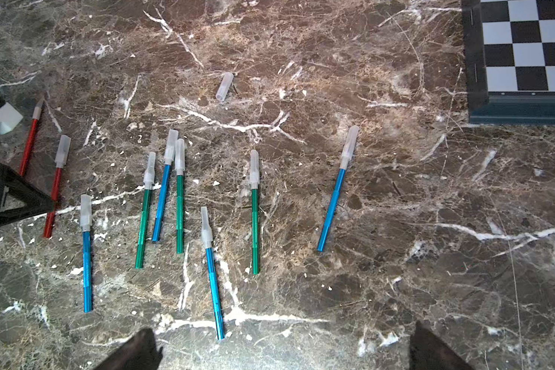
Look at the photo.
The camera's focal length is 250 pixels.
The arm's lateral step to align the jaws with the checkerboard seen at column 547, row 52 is twenty-eight centimetres right.
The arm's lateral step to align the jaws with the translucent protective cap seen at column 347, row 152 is eight centimetres right.
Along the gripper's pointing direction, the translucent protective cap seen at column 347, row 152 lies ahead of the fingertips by twenty-three centimetres.
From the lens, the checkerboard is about twenty-six centimetres away.
